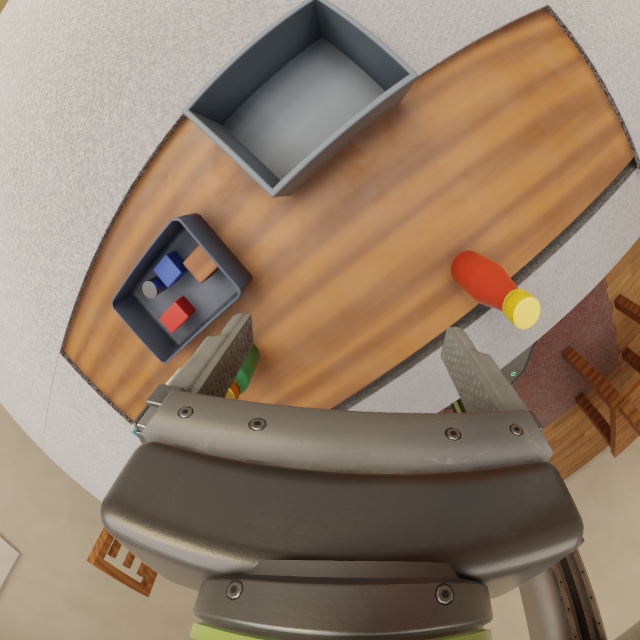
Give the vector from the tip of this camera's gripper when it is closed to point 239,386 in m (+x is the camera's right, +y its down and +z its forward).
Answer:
(-0.104, 0.064, 0.142)

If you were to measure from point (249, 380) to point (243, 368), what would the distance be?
0.017 meters

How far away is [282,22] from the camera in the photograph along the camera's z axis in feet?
0.487

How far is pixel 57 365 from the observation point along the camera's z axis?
16.55 inches

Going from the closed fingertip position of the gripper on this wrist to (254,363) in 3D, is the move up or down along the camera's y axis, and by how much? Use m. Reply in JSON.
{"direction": "down", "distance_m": 0.044}

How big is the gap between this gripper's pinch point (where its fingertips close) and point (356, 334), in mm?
191

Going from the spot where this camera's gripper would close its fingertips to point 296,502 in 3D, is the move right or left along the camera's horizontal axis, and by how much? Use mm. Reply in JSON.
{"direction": "left", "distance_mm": 21}

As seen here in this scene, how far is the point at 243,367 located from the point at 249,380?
0.057ft

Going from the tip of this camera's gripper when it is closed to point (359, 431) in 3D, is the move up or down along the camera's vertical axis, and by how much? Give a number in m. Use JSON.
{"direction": "down", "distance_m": 0.019}

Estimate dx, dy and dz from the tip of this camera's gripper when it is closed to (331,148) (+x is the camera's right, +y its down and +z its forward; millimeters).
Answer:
(-7, -152, 52)

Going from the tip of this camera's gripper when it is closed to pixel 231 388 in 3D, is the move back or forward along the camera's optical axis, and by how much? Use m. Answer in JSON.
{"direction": "forward", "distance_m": 0.127}

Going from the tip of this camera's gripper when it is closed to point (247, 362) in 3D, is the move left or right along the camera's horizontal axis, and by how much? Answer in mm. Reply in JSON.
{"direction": "left", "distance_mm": 101}

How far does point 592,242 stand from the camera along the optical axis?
271 millimetres

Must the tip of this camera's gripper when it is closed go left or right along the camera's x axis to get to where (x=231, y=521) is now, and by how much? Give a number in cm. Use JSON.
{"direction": "left", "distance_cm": 3.3}

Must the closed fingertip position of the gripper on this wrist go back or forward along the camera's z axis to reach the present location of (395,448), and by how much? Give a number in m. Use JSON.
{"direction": "back", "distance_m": 0.100}

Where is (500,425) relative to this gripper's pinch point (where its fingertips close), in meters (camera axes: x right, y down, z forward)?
(0.034, 0.021, -0.096)

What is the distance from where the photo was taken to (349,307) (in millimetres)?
337

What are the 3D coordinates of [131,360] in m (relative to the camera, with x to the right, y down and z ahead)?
(-0.306, 0.066, 0.402)

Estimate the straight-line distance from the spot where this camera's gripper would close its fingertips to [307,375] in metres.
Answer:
0.231

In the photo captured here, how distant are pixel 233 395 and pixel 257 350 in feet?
0.277
